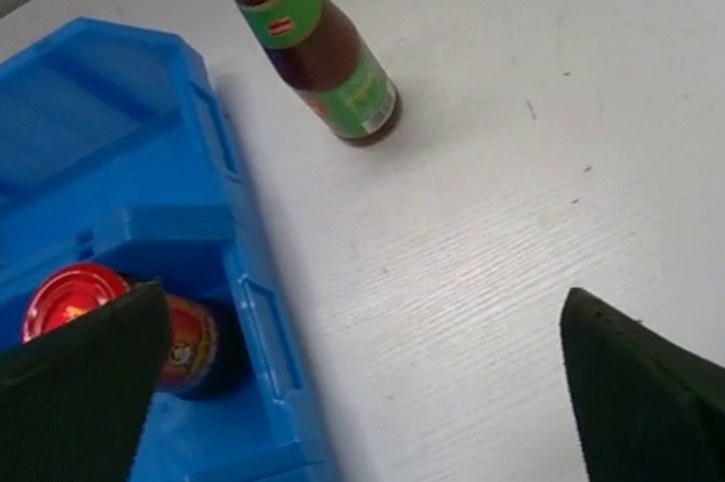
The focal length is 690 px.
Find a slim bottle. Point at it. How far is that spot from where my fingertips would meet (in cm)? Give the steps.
Where the fingertips would meet: at (362, 304), depth ≈ 14.9 cm
Slim bottle: at (315, 46), depth ≈ 36.8 cm
Forward = object depth - fingertip depth = 36.8 - 14.9 = 21.9 cm
Right of the fingertips ≈ -3.5 cm
Down from the fingertips ≈ -11.4 cm
Straight-line distance = √(forward² + right² + down²) = √(21.9² + (-3.5)² + (-11.4)²) = 24.9 cm
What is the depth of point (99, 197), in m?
0.53
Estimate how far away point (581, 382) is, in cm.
13.7
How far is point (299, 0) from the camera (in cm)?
34.3
